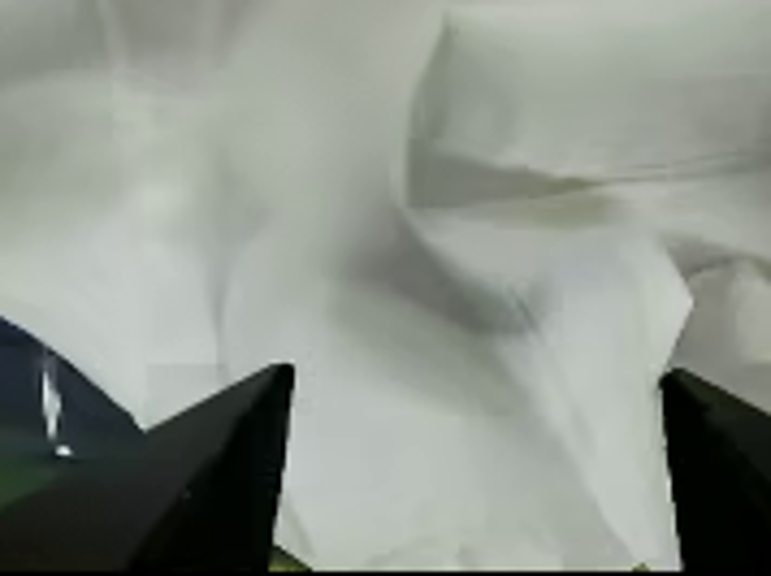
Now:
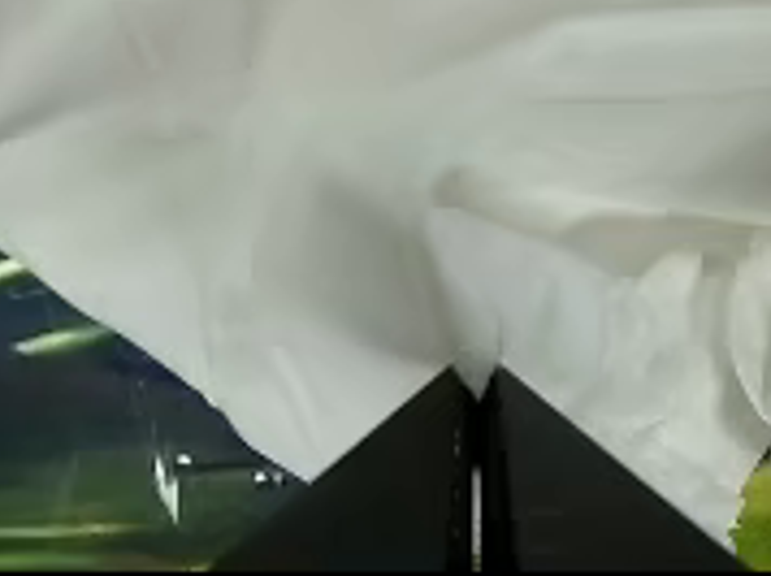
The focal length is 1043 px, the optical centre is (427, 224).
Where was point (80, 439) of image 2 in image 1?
out of view
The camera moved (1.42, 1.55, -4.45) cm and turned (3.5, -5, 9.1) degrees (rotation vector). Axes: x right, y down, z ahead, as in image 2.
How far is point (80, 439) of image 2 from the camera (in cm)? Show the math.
Same point in image 1: out of view, so can't triangulate
Depth by eye ≈ 30.8 cm
